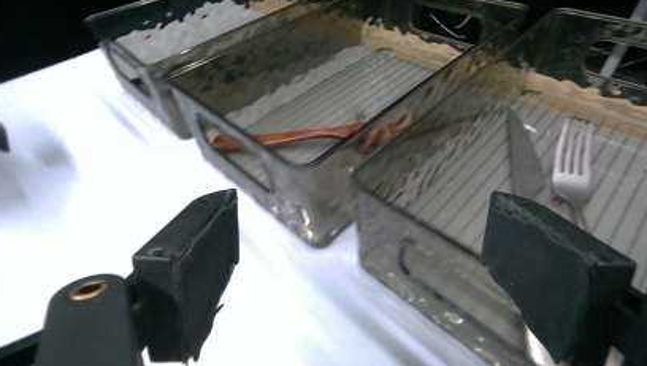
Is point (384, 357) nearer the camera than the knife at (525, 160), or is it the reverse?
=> point (384, 357)
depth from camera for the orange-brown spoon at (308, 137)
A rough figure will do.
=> 12 in
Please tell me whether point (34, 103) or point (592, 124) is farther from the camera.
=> point (34, 103)
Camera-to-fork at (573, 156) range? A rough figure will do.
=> 10 in
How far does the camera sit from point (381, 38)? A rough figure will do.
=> 16 in
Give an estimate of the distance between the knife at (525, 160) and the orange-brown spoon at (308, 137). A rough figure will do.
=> 7 in
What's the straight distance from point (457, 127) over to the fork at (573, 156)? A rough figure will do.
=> 4 in
